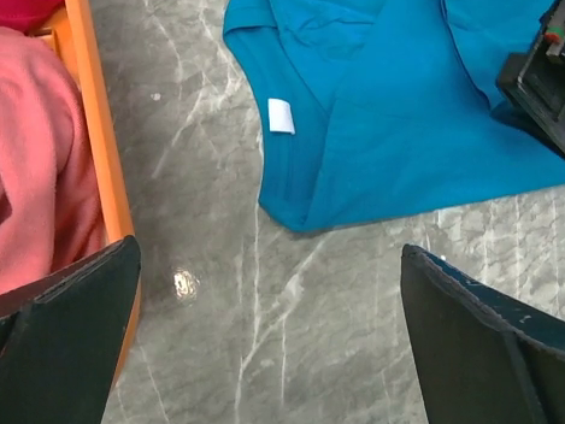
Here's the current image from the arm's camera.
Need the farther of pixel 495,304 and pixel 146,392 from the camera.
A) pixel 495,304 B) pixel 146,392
B)
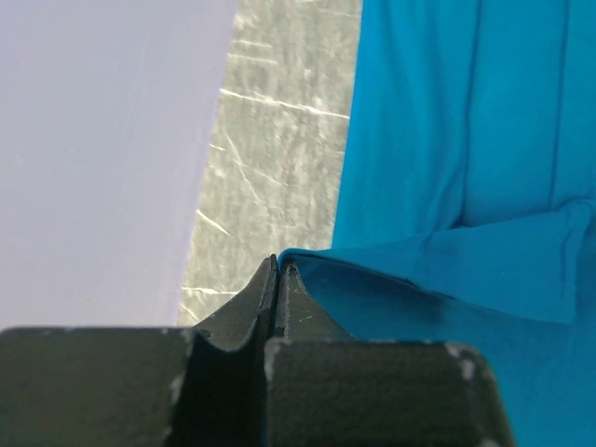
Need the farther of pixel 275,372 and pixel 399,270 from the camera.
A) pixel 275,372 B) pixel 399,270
B)
